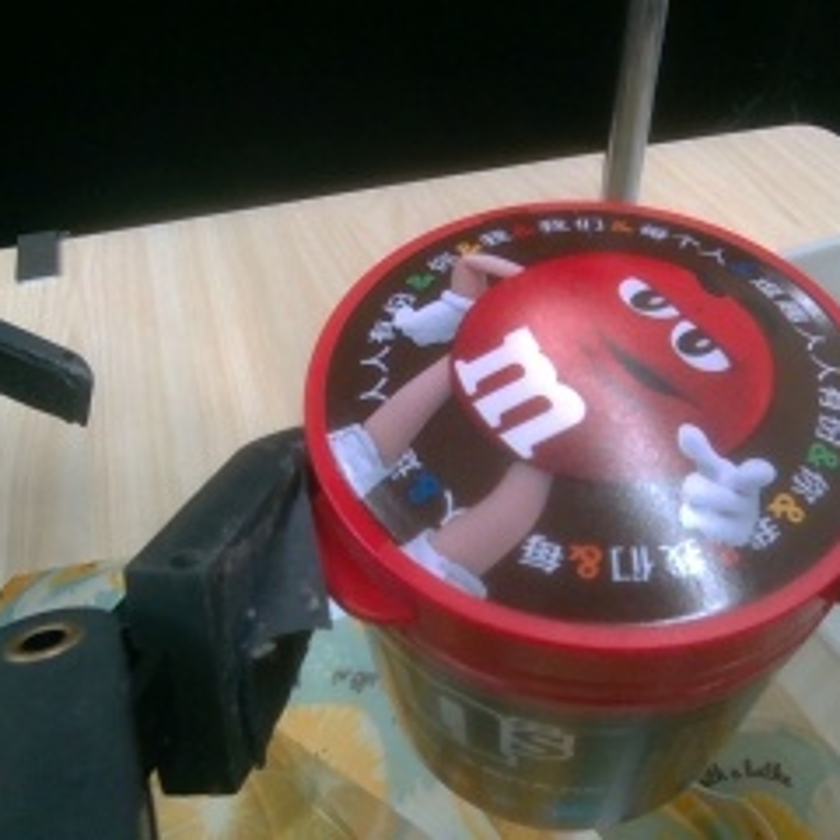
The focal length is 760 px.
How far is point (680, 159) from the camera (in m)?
0.53
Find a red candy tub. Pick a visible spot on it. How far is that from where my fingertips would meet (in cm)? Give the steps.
Where the fingertips would meet: pixel (573, 478), depth ≈ 11.2 cm
Red candy tub: pixel (603, 449), depth ≈ 7.9 cm
Ahead = object depth - fingertip depth = 7.9 - 11.2 = -3.3 cm
Right of the fingertips ≈ 0.1 cm
Down from the fingertips ≈ -0.5 cm
Distance = √(ahead² + right² + down²) = √((-3.3)² + 0.1² + (-0.5)²) = 3.3 cm
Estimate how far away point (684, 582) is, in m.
0.07
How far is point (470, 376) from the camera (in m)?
0.09
